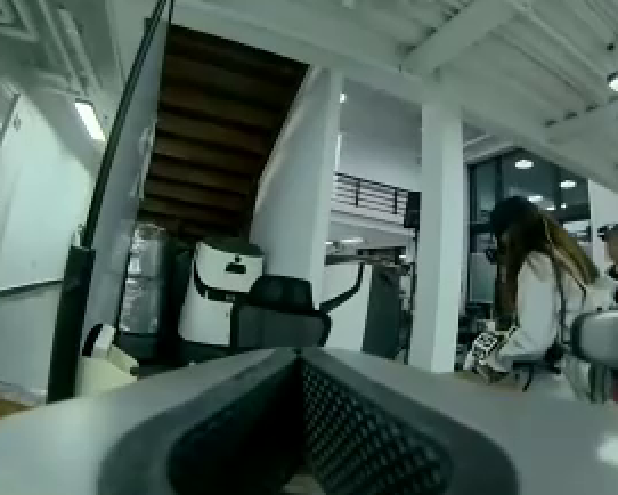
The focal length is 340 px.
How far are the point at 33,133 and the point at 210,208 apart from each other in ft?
6.815

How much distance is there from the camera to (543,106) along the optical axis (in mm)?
2655

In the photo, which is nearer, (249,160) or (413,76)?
(413,76)

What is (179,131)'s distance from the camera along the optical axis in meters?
2.593

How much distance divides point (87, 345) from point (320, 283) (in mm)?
1757

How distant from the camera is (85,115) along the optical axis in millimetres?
3094

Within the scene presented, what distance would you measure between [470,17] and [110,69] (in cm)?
291.8

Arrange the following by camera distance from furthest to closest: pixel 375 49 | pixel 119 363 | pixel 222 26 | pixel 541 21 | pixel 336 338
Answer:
pixel 336 338
pixel 375 49
pixel 222 26
pixel 541 21
pixel 119 363

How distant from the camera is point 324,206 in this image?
2.167m

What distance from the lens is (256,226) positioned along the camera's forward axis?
10.619 ft

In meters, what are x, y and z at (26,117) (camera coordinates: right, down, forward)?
(-2.763, -1.147, 2.562)

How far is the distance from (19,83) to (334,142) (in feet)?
9.798

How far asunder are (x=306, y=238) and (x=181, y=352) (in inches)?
46.81

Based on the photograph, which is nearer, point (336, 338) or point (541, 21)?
point (541, 21)

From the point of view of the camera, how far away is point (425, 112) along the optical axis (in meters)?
2.487

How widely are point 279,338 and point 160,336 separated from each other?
4.285ft

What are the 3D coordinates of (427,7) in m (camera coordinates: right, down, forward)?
(0.775, -1.448, 1.758)

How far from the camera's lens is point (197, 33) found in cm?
201.6

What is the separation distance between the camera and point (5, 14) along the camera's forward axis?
1.441 meters

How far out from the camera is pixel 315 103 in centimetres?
237.7

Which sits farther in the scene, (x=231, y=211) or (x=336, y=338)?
(x=231, y=211)

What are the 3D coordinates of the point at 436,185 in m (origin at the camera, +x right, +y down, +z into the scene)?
(0.892, -0.405, 2.311)

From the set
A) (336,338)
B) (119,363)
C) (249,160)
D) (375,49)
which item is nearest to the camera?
(119,363)
